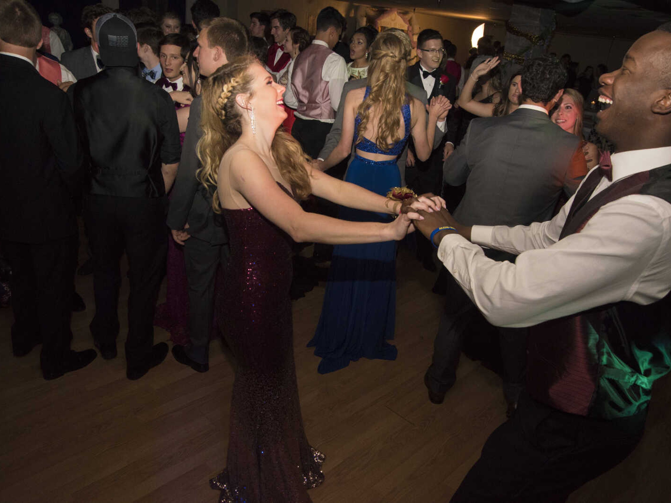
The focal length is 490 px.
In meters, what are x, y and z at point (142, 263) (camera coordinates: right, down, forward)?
(-1.01, 0.07, 2.59)

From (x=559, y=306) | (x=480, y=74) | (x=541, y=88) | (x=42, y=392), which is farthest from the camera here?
(x=480, y=74)

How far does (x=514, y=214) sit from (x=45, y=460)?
2.48 m

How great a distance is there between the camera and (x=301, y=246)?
4.45 metres

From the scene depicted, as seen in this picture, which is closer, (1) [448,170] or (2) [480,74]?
(1) [448,170]

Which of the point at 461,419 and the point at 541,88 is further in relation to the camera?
the point at 461,419

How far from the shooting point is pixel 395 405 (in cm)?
273

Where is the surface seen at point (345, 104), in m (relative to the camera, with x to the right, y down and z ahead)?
(0.06, -0.87, 2.86)

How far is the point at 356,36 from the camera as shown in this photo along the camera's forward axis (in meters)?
4.94

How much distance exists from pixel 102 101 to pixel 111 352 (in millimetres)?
1450

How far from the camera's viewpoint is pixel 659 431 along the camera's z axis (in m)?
2.77

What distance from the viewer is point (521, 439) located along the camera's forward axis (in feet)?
4.83

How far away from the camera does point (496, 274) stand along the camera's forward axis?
1.31 metres

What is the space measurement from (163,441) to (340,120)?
2.00 m

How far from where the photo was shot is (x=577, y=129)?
3.05 metres

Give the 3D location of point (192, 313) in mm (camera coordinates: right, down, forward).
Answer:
(-807, 352, 2773)

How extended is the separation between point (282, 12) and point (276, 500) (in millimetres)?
5162

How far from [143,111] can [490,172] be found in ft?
5.51

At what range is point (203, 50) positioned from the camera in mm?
2353

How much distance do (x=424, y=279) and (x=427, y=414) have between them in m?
1.71

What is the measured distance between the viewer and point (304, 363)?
9.90 ft

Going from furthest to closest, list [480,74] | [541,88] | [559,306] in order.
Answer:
[480,74]
[541,88]
[559,306]

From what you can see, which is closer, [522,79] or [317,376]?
[522,79]
